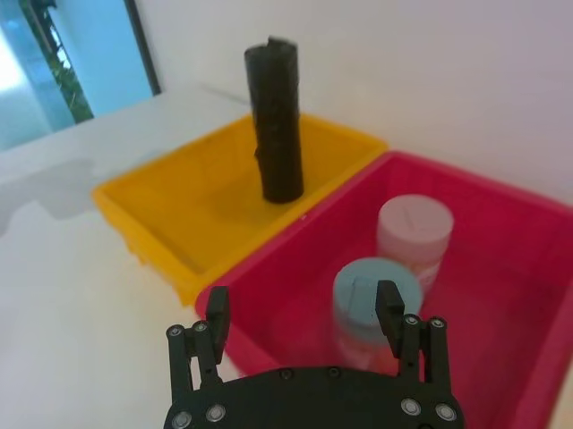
Prompt: How far from the pale pink jar at (414, 228) is pixel (501, 411), in meters?
Response: Approx. 0.128 m

Prompt: Say how far pixel (13, 86) is from the garbage bag at (276, 125). Give it in meters.
Response: Approx. 2.009 m

Prompt: Tell which is farther away: the garbage bag at (276, 125) or the pale pink jar at (414, 228).
Response: The garbage bag

Prompt: depth from camera for pixel (397, 204)
Give it in meters.
Response: Approx. 0.261 m

Prompt: Distance of pixel (13, 86) from the lens, in meters?
Response: Approx. 1.731 m

Prompt: What distance is there between pixel (86, 354) and pixel (397, 204), in meters?
Response: Approx. 0.270 m

